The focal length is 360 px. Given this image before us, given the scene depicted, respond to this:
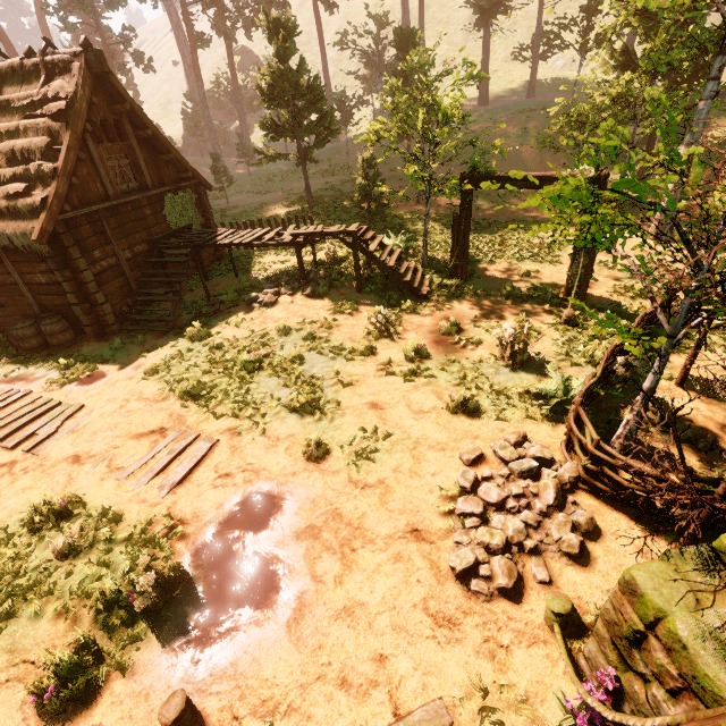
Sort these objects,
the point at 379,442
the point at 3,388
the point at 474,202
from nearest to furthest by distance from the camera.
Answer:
1. the point at 379,442
2. the point at 3,388
3. the point at 474,202

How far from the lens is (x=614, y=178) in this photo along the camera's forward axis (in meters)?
25.4

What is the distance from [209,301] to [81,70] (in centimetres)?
762

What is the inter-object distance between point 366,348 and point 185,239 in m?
8.34

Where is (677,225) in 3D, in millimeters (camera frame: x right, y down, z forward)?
(3574, -1565, 4121)

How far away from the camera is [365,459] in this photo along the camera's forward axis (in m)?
6.59

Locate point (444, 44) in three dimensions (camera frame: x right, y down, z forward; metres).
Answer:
(11.68, -45.83, 52.28)

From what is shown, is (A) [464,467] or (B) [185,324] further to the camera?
(B) [185,324]

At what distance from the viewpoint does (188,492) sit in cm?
630

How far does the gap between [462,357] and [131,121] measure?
14828 millimetres

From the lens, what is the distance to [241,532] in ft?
18.5

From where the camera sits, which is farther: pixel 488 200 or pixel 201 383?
pixel 488 200

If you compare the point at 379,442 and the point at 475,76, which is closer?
the point at 379,442

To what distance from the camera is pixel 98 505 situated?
611 centimetres

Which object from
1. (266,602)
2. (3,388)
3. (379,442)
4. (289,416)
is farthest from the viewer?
(3,388)

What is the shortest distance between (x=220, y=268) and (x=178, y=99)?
70.5m

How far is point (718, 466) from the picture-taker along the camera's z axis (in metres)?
5.87

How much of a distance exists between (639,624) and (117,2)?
45053 millimetres

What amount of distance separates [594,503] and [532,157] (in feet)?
100

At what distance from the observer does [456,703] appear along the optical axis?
3.80 metres

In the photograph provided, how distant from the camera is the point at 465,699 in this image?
3.82m

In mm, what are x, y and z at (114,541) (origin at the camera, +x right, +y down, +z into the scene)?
(-3714, 2665, 5414)

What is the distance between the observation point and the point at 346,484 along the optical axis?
6.17m
